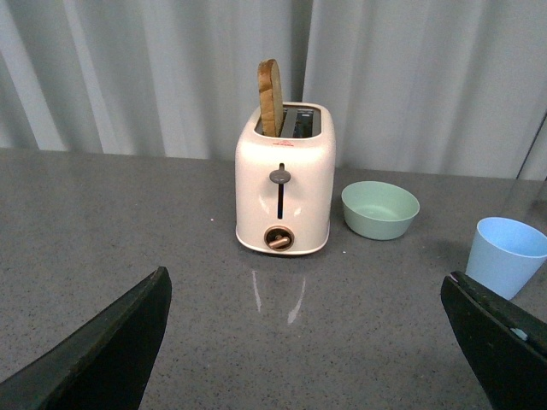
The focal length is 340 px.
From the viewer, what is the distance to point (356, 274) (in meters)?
0.452

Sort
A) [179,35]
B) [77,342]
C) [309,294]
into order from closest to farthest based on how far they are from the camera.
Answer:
[77,342]
[309,294]
[179,35]

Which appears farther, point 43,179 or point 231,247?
point 43,179

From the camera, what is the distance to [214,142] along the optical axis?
75.7 centimetres

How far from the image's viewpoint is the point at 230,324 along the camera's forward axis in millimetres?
378

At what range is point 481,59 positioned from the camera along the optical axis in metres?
0.596

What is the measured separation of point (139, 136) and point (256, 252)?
46.2 cm

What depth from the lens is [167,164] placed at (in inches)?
29.55

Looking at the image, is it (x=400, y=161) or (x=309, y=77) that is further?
(x=400, y=161)

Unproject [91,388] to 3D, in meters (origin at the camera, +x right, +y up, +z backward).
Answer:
(-0.035, -0.034, -0.065)

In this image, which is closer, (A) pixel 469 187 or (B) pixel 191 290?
(B) pixel 191 290

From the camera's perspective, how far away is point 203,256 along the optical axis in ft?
1.564

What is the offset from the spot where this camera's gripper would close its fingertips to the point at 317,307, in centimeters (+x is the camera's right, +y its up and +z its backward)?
(4.3, -9.4, -29.9)

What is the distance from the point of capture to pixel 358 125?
27.35 inches

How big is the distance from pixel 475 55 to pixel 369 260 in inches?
16.73

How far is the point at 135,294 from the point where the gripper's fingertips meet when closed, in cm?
4.6

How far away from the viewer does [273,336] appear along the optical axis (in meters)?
0.364

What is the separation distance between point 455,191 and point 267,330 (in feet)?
1.627

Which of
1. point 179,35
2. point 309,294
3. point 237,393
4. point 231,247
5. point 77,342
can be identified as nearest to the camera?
point 77,342

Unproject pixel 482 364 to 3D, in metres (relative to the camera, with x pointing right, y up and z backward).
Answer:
(0.052, -0.038, -0.084)

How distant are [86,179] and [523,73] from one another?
2.756 feet

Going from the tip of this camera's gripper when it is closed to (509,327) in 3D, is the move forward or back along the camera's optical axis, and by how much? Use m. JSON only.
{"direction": "back", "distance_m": 0.027}

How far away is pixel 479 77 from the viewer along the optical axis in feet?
2.010

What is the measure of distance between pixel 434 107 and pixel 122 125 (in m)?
0.647

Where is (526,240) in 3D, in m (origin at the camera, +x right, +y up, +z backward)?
(0.316, -0.038, -0.422)

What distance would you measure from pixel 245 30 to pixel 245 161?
32.3 centimetres

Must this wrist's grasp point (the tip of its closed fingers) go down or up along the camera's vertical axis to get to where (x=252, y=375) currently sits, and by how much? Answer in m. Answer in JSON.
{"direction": "down", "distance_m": 0.138}
